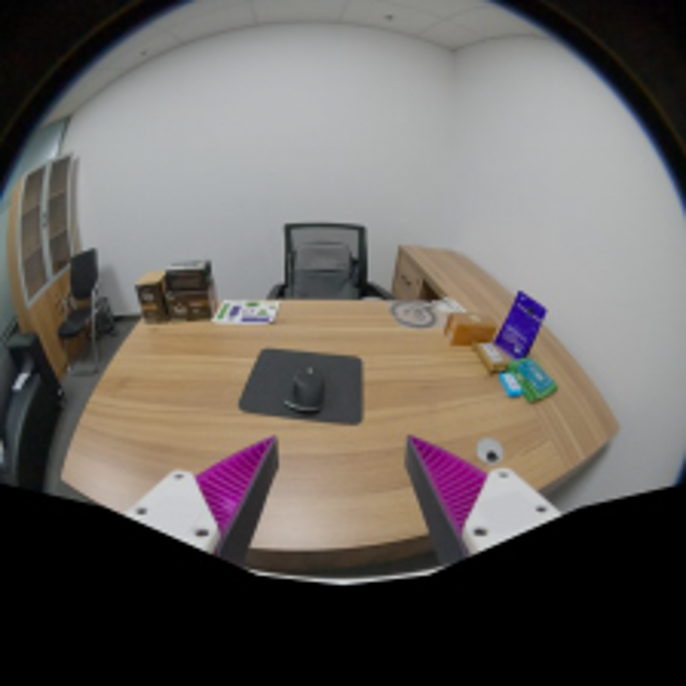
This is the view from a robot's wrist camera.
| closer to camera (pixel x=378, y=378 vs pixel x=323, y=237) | pixel x=378, y=378 |
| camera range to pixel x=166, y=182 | 4.4 ft |
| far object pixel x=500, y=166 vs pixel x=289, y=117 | pixel x=289, y=117 |
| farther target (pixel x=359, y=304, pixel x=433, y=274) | pixel x=433, y=274 |
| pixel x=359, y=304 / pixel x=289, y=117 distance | 4.8 ft |
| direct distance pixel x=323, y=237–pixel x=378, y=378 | 3.0 ft |
